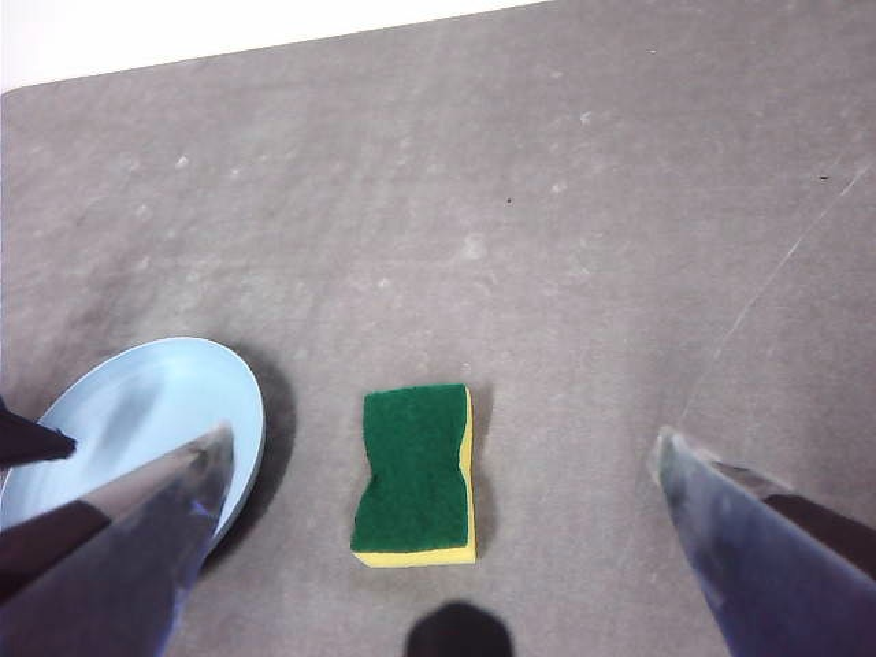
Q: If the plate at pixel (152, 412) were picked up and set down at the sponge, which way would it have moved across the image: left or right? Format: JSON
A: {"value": "right"}
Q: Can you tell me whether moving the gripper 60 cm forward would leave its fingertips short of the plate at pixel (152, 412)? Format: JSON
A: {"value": false}
